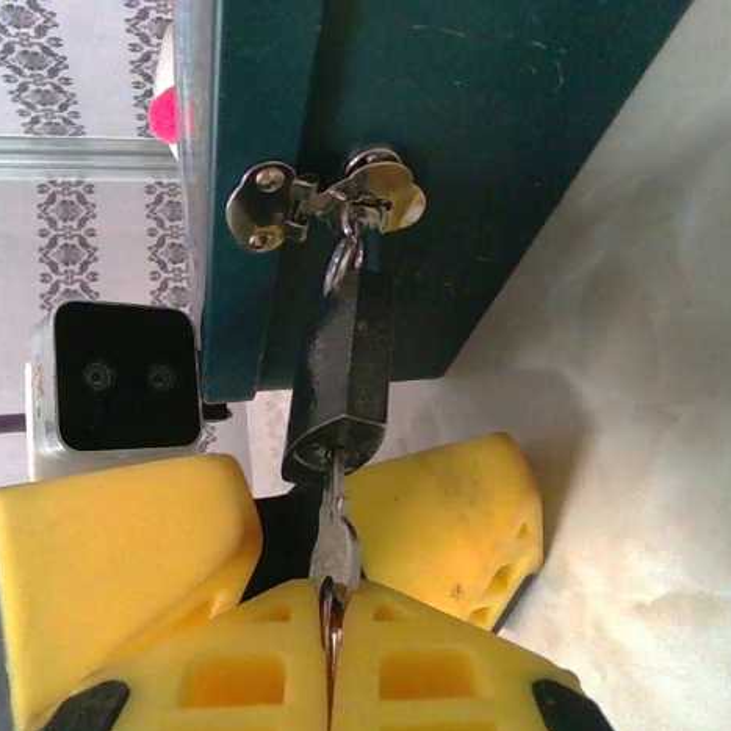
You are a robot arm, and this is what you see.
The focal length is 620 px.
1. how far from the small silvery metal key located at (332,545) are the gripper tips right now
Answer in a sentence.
The straight-line distance between the gripper tips and the small silvery metal key located at (332,545) is 0.4 inches.
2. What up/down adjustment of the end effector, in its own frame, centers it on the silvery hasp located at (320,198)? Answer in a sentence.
The up/down offset of the silvery hasp located at (320,198) from the tool axis, in gripper coordinates, is 2.1 inches up.
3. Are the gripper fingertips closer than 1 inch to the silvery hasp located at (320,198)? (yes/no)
no
